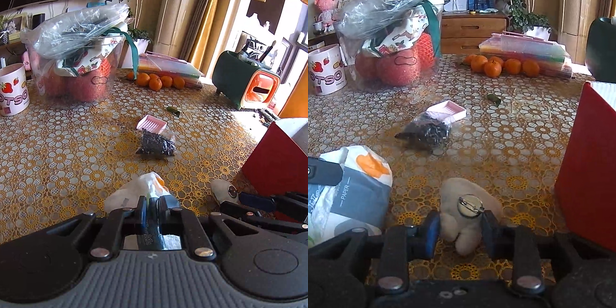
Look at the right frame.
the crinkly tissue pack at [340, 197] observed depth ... 15.8 centimetres
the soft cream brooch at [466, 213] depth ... 13.4 centimetres
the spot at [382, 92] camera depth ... 39.8 centimetres
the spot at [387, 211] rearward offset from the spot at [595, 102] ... 6.5 centimetres
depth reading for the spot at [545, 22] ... 136.7 centimetres
